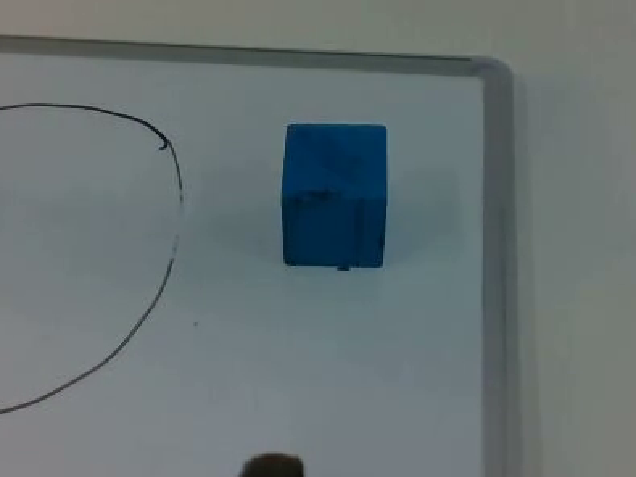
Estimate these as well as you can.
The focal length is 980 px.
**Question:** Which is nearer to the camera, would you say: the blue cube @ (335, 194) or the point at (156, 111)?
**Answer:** The blue cube @ (335, 194)

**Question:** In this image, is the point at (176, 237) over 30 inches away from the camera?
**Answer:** No

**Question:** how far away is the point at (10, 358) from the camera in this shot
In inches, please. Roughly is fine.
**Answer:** 18 inches

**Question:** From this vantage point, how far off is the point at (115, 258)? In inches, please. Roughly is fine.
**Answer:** 19 inches

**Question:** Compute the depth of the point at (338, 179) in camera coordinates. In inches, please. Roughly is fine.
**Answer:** 18 inches

